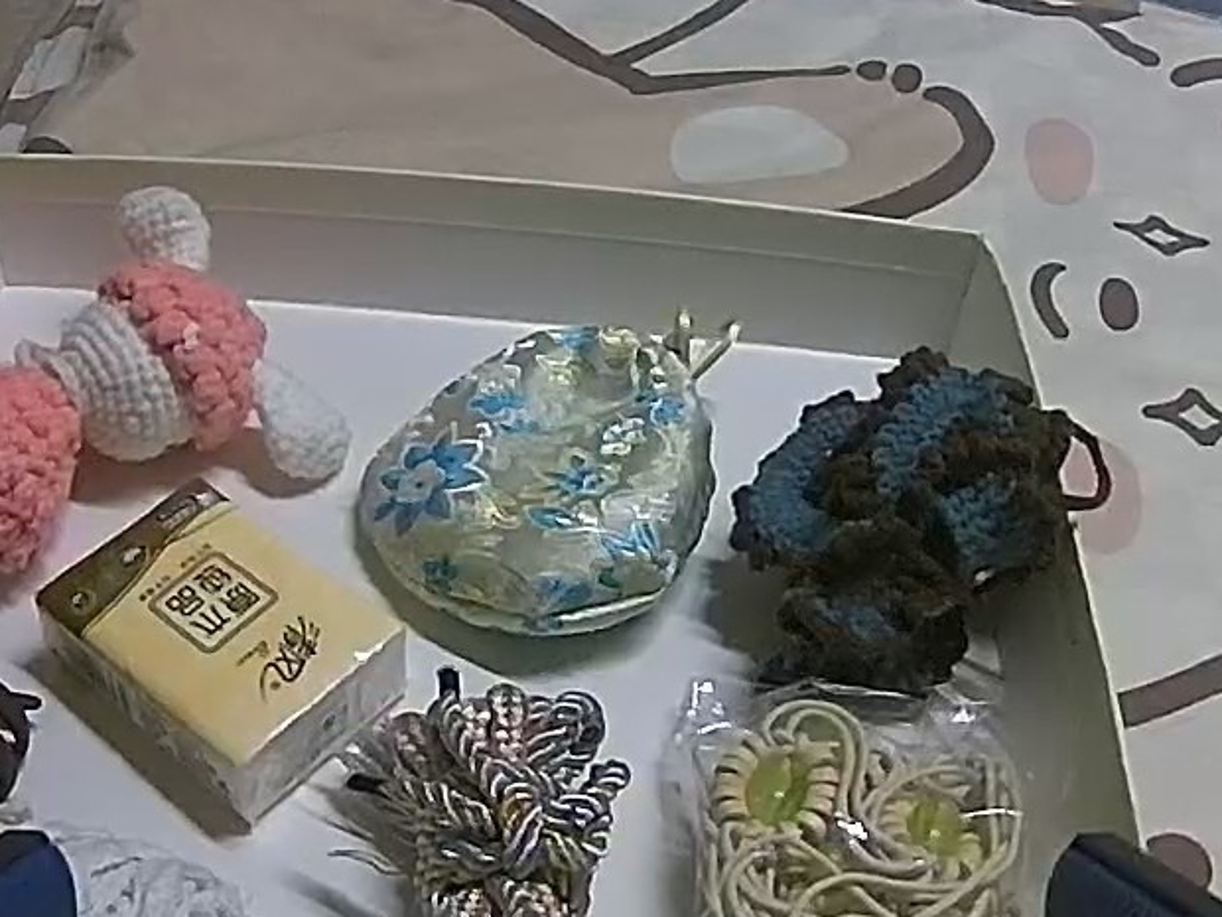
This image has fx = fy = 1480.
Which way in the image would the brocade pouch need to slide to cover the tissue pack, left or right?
Left.
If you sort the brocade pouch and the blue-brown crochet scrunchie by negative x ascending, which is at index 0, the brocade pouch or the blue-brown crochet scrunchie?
The blue-brown crochet scrunchie.
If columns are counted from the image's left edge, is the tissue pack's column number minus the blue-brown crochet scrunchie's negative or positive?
Negative.
